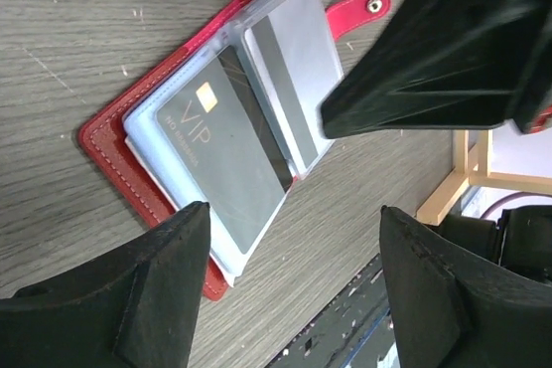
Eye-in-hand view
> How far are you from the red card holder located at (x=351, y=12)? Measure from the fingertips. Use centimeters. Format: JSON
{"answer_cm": 17}
